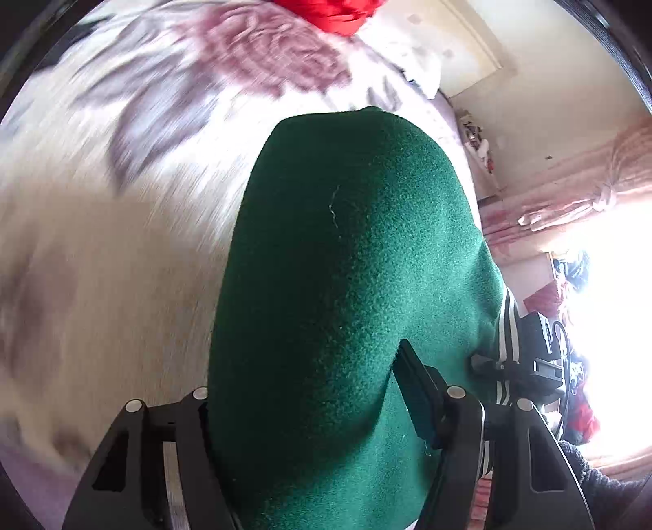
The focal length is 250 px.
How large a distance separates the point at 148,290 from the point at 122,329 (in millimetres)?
43

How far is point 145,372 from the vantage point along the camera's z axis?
0.522 feet

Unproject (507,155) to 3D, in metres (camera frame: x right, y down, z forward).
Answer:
(1.400, -0.936, 1.403)

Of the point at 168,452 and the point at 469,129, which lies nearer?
the point at 168,452

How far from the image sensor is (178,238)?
204 millimetres

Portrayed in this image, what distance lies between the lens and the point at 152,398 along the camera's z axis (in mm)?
156

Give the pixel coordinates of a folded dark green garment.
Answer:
(350, 285)

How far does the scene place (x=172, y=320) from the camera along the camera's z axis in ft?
0.611

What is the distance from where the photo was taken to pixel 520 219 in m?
1.125

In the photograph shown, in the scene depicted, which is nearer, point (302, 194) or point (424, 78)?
point (302, 194)

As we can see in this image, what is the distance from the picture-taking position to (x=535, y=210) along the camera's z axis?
104.9cm

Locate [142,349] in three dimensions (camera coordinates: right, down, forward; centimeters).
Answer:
(-15.6, 6.2, 16.3)

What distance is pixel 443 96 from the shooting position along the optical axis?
1.095 metres

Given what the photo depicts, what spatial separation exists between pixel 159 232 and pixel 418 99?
1.000 metres

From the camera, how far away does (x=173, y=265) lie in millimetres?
197

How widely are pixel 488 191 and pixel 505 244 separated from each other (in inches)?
15.43

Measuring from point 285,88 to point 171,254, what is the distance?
346 mm
